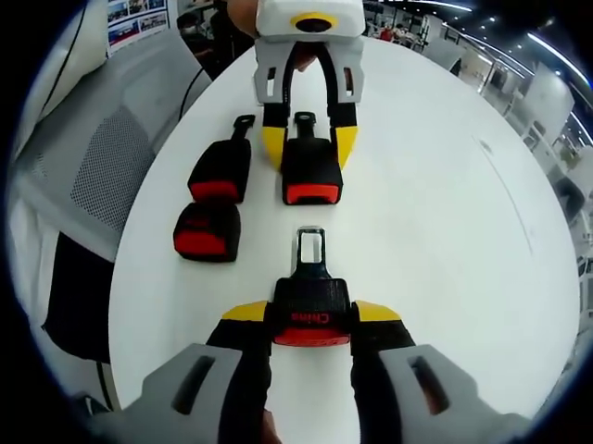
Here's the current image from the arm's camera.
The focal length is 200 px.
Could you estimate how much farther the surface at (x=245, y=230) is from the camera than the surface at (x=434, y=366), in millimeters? Just about 127 mm.
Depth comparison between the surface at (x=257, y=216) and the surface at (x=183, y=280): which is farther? The surface at (x=257, y=216), by depth.
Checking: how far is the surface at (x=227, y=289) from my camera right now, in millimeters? Approximately 142 mm.
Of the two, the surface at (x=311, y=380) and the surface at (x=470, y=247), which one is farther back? The surface at (x=470, y=247) is deeper.
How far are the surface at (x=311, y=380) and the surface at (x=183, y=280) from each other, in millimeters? 131 mm
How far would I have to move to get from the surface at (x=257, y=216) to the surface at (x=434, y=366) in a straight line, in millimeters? It comes to 170 mm.
